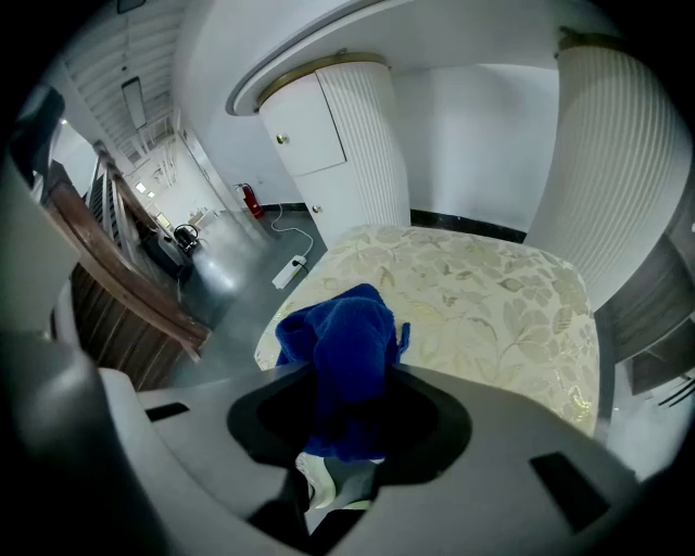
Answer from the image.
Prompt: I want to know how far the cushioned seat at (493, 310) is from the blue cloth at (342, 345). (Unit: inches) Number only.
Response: 4.8

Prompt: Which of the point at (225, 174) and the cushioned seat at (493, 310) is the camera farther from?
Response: point at (225, 174)

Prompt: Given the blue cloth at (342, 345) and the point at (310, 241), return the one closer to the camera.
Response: blue cloth at (342, 345)

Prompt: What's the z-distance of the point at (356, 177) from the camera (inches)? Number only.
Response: 15.5

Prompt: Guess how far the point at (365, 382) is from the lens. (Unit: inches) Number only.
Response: 3.1

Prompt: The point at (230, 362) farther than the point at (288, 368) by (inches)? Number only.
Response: 23.0

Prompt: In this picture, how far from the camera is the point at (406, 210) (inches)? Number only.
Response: 22.1

